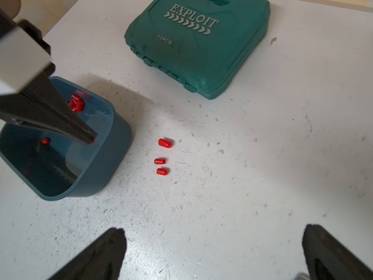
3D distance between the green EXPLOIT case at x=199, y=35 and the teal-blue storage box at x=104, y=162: 10.1 inches.
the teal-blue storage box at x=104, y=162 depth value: 12.7 inches.
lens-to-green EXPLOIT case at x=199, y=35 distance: 12.7 inches.
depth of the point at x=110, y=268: 3.8 inches.
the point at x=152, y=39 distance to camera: 14.2 inches.
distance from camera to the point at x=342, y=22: 11.5 inches.
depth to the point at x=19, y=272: 14.1 inches.
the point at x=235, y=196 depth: 10.5 inches.
